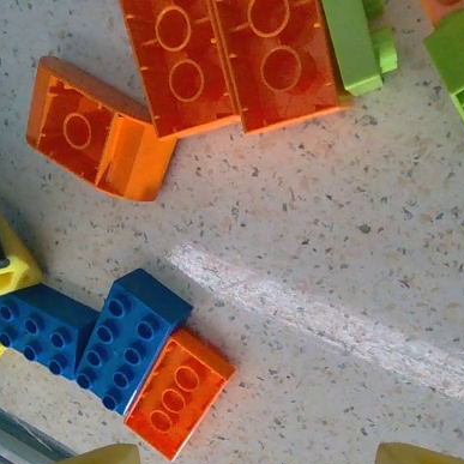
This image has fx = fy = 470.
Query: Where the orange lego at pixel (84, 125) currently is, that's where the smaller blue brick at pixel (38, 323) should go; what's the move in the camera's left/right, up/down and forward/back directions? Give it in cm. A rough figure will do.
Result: right by 4 centimetres, up by 8 centimetres, back by 5 centimetres
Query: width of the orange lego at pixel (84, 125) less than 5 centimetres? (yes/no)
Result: yes
